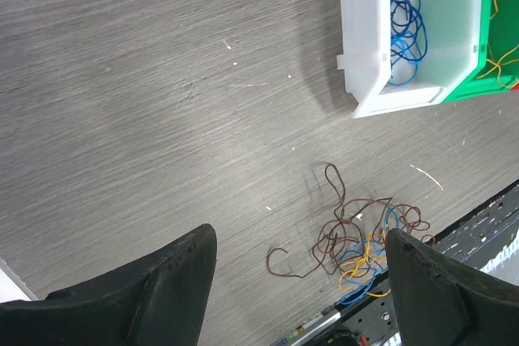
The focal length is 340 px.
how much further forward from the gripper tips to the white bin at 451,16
Roughly 286 millimetres ahead of the tips.

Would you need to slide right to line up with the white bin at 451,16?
Yep.

